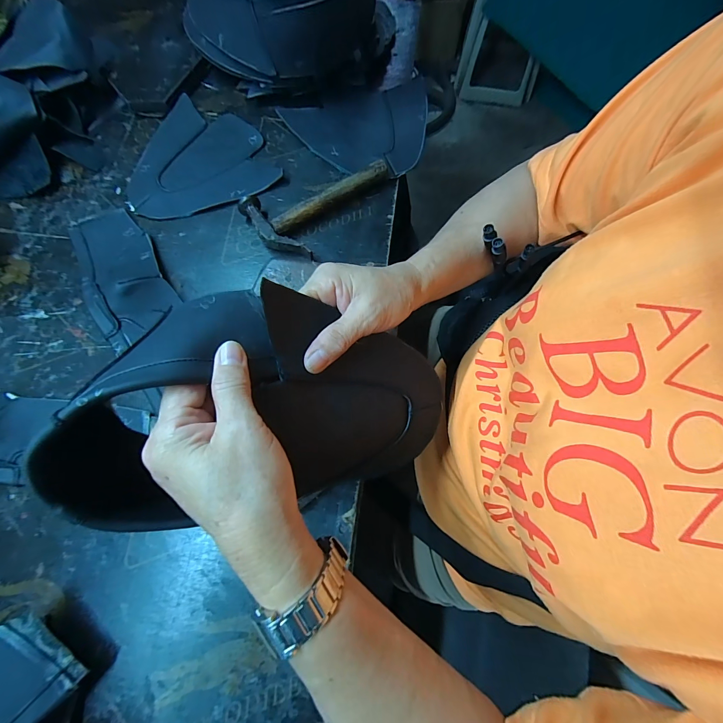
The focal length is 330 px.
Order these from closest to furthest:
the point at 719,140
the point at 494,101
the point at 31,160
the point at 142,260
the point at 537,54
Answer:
the point at 719,140, the point at 142,260, the point at 31,160, the point at 537,54, the point at 494,101

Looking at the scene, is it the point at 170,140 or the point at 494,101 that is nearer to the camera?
the point at 170,140

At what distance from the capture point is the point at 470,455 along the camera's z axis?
0.301m

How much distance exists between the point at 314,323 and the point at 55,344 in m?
0.350

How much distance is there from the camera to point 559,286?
0.769 feet

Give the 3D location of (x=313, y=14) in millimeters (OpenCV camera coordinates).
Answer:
(-56, -405, 385)

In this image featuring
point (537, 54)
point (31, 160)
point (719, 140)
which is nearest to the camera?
point (719, 140)

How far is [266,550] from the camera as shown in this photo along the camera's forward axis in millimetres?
156

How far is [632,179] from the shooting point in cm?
22.6

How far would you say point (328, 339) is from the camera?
236 millimetres

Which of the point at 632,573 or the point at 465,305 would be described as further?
the point at 465,305

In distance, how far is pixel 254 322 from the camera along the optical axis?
0.230m

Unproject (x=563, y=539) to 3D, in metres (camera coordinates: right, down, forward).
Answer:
(0.117, 0.103, 0.190)

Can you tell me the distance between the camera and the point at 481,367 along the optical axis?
0.304 metres

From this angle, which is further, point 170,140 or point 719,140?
point 170,140

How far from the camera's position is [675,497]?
0.142 m

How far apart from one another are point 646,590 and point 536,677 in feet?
1.358

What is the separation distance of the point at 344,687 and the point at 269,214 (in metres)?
0.462

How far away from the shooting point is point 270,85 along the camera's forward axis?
471mm

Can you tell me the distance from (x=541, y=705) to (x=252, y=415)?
246mm

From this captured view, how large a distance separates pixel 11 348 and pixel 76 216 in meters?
0.188

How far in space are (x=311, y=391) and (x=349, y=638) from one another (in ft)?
0.463

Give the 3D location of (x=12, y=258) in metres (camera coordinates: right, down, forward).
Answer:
(-0.443, -0.130, 0.419)
